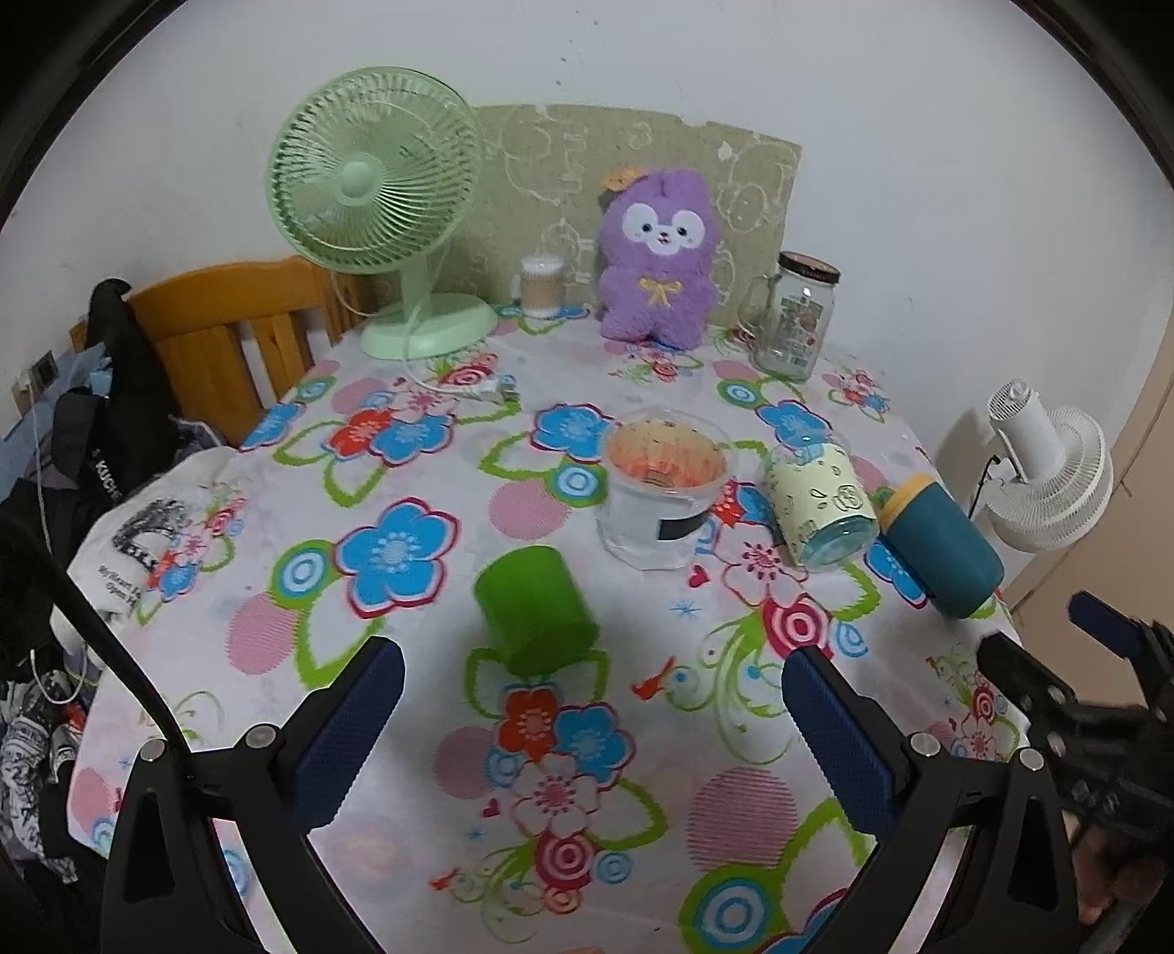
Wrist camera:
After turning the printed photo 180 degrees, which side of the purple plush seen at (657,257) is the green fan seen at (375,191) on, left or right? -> Right.
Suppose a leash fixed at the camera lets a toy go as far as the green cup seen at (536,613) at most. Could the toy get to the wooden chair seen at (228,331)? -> No.
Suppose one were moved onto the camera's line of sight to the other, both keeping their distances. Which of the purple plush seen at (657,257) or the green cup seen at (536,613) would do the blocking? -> The green cup.
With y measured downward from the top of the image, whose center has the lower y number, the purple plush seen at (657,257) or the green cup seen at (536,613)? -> The purple plush.
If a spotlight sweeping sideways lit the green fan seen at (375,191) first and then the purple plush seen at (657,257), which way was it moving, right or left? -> Right.
